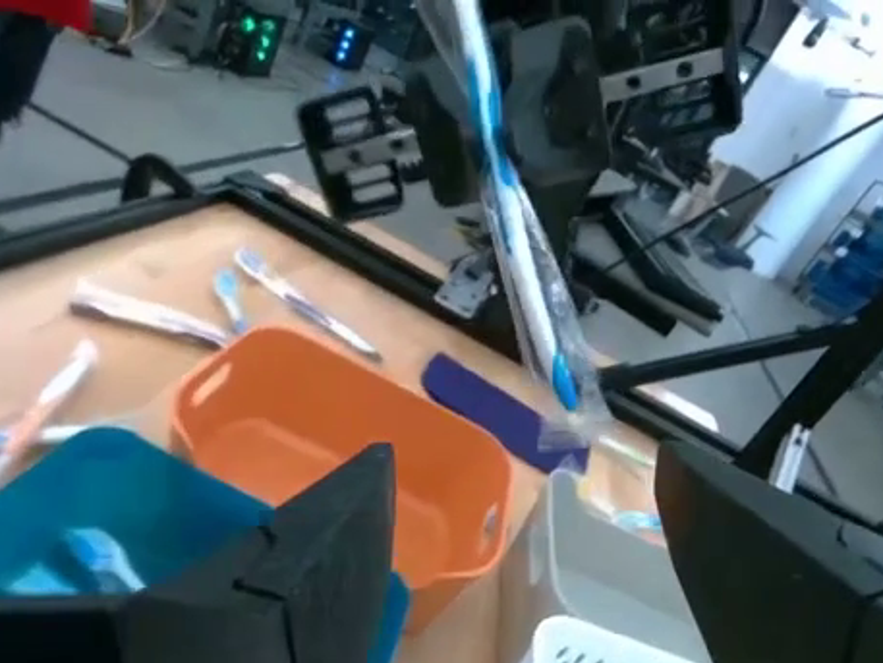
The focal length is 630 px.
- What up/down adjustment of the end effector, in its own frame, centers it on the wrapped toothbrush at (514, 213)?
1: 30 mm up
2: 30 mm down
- 1
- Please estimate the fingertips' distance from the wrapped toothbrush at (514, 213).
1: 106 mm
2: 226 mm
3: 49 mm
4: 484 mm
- 1
